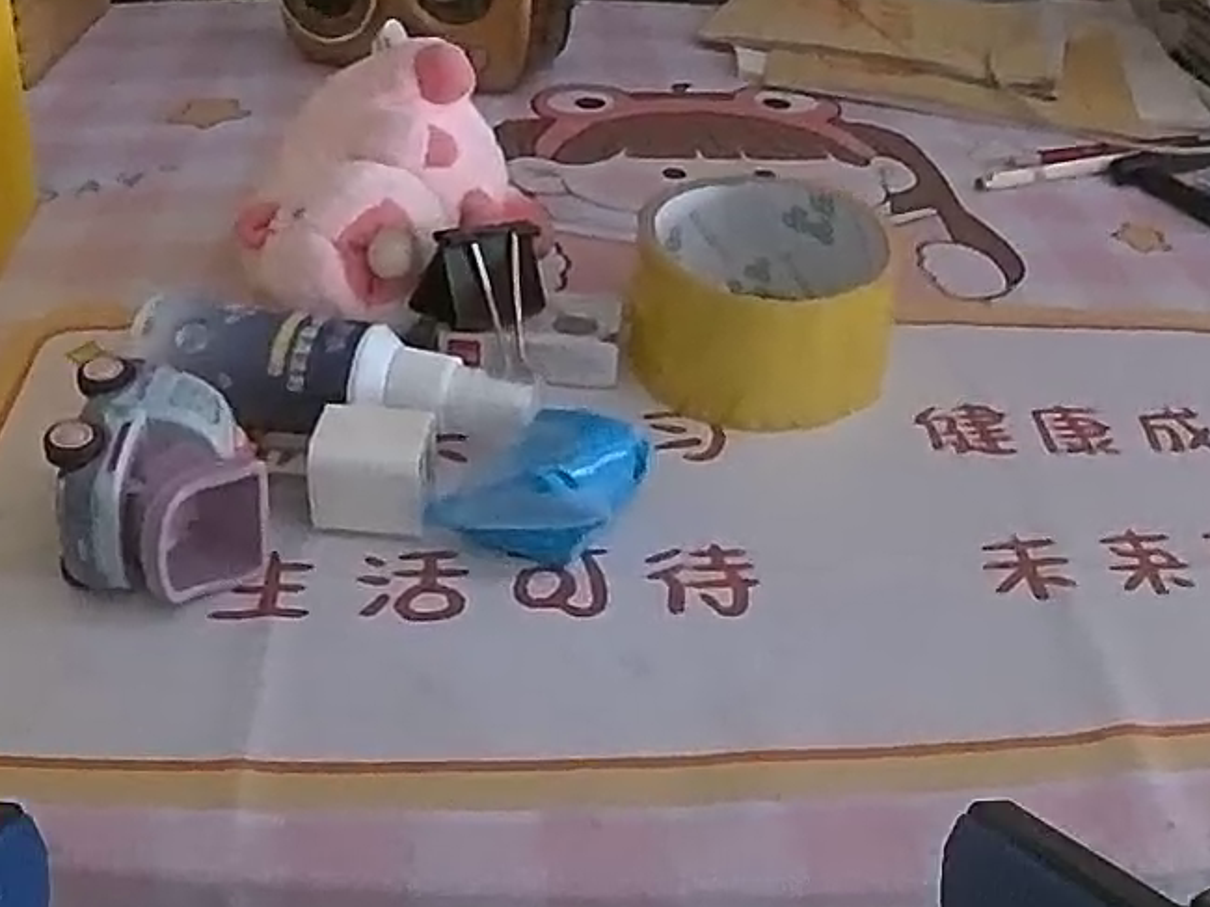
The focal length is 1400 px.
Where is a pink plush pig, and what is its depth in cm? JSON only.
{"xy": [365, 170], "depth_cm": 39.2}
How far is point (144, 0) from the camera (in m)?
0.762
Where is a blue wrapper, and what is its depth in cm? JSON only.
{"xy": [551, 500], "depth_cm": 33.0}
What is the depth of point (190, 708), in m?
0.302
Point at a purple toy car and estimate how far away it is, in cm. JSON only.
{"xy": [151, 505], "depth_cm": 30.9}
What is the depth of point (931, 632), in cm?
32.1
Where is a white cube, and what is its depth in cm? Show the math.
Pixel: (369, 468)
Edges: (361, 535), (375, 405)
Span in the image = √((375 - 361)² + (535 - 405)²) = 131 px
Physical span ≈ 3.2 cm
Depth = focal length · physical span / span in the image = 1400 · 3.2 / 131 = 34.2 cm
